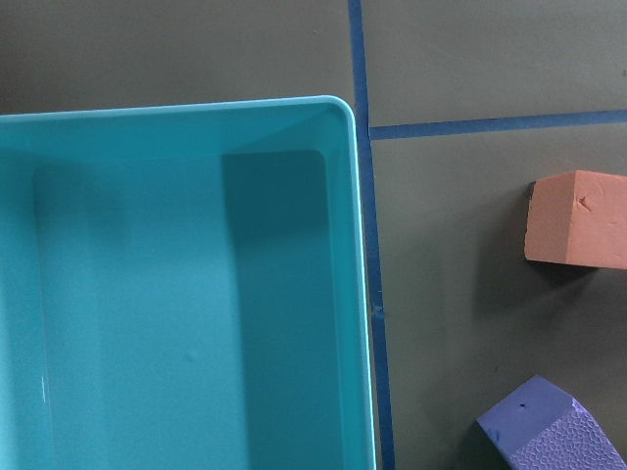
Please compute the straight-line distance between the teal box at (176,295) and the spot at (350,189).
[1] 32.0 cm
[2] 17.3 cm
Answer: 2
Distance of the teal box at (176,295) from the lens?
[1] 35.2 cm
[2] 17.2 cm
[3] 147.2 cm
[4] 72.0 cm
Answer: 1
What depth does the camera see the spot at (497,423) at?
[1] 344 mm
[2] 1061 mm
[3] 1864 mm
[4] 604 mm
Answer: 1
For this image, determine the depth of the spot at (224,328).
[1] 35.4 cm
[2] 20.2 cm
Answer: 1
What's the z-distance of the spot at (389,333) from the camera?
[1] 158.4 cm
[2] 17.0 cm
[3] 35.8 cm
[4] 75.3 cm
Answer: 3
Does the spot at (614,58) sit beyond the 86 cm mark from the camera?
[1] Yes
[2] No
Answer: 2
